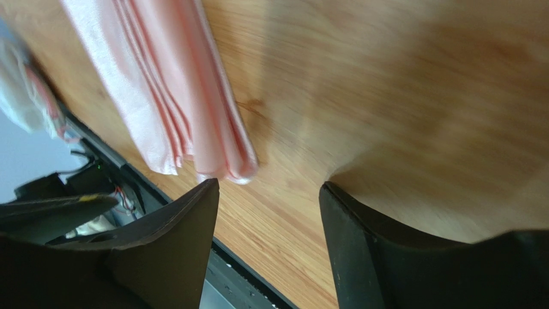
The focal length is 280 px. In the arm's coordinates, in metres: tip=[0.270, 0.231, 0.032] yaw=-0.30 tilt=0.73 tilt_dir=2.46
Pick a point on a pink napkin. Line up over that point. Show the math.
Pink napkin: pixel (147, 39)
Spot straight below the gripper: (292, 166)
Error right in the image ≈ -0.116 m
Error up in the image ≈ 0.056 m
Image right, in the arm's axes = (cos(yaw), sin(yaw)) = (cos(-0.30), sin(-0.30)) = (0.955, -0.296)
Image up, in the arm's axes = (-sin(yaw), cos(yaw)) = (0.296, 0.955)
Move = error right × image right + error up × image up = -0.116 × (0.955, -0.296) + 0.056 × (0.296, 0.955) = (-0.094, 0.088) m
New position = tip + move = (0.270, 0.231) + (-0.094, 0.088) = (0.176, 0.319) m
Distance to move = √((-0.094)² + 0.088²) = 0.129 m
Lined up to begin with (within 0.02 m)? 0.129 ≥ 0.02, so no
